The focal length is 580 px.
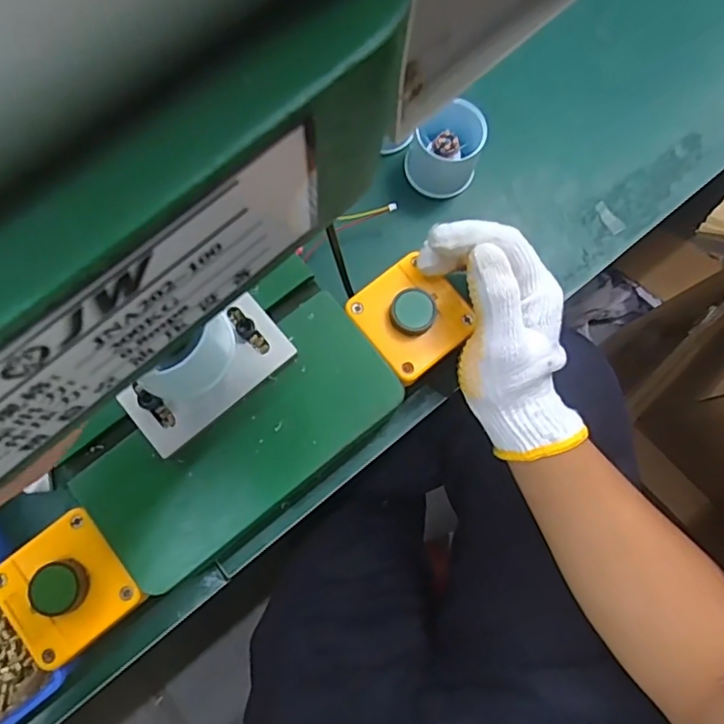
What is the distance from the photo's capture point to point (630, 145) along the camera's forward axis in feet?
1.593

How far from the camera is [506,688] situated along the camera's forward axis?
456 millimetres

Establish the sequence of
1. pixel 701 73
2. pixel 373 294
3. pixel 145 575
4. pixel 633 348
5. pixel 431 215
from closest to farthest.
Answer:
1. pixel 145 575
2. pixel 373 294
3. pixel 431 215
4. pixel 701 73
5. pixel 633 348

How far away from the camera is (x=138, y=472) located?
1.104ft

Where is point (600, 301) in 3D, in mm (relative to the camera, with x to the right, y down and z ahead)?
(498, -126, 1211)

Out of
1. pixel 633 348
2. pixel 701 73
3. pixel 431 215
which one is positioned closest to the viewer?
pixel 431 215

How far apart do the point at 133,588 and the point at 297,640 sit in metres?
0.240

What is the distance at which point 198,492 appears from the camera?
33.6 centimetres

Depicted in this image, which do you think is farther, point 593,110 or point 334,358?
point 593,110

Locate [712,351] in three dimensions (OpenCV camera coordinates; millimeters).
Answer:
(382, -12, 634)

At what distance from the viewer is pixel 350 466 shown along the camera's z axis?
0.408 metres

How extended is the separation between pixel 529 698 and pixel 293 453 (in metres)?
0.285

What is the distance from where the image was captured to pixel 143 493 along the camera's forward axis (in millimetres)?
335

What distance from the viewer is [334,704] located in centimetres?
48.0

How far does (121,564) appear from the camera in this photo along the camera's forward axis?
328mm

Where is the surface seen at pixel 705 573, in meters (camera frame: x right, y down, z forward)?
(0.227, 0.140, 0.385)

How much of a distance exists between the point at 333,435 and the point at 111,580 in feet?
0.492

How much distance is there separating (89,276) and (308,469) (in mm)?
284

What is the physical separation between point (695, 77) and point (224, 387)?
498 millimetres

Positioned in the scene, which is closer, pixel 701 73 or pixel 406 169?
pixel 406 169

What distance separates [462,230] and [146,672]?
1102 millimetres

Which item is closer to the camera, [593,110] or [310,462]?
[310,462]

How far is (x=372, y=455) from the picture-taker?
1.346 feet
